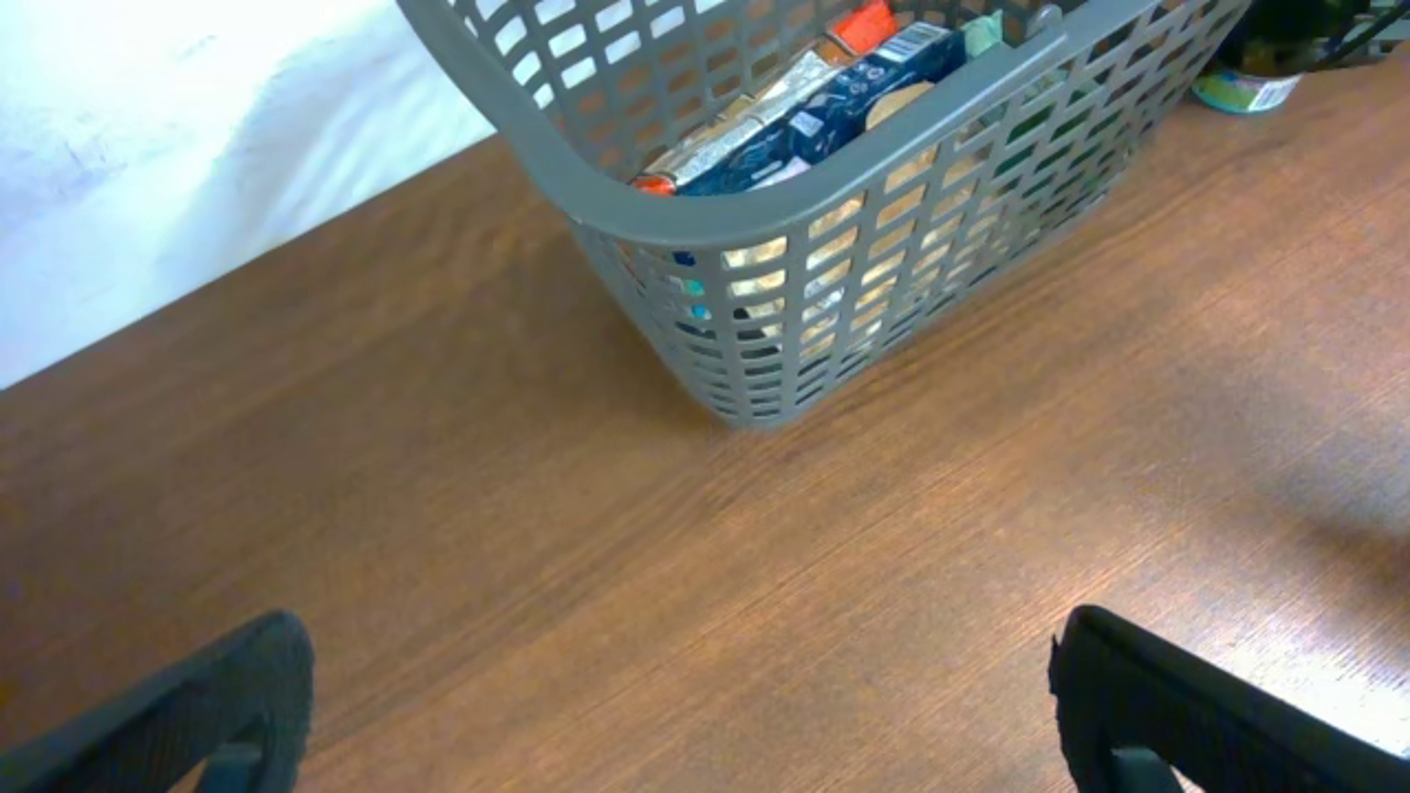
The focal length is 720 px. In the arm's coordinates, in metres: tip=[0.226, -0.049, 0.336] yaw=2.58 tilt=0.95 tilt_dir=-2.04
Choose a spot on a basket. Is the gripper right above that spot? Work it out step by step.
Basket: pixel (952, 190)
Spot straight below the gripper: (776, 747)
Offset right in the picture ≈ 0.089 m
Offset up in the picture ≈ 0.211 m
Picture right, in the arm's axes = (cos(yaw), sin(yaw)) = (cos(2.58), sin(2.58)) = (-0.846, 0.533)
Picture up, in the arm's axes = (-sin(yaw), cos(yaw)) = (-0.533, -0.846)
Move = offset right * picture right + offset up * picture up = 0.089 * (-0.846, 0.533) + 0.211 * (-0.533, -0.846) = (-0.188, -0.131) m
New position = tip + move = (0.226, -0.049) + (-0.188, -0.131) = (0.038, -0.180) m
Distance to move = sqrt((-0.188)^2 + (-0.131)^2) = 0.229 m
Lined up (within 0.02 m)? 0.229 >= 0.02, so no
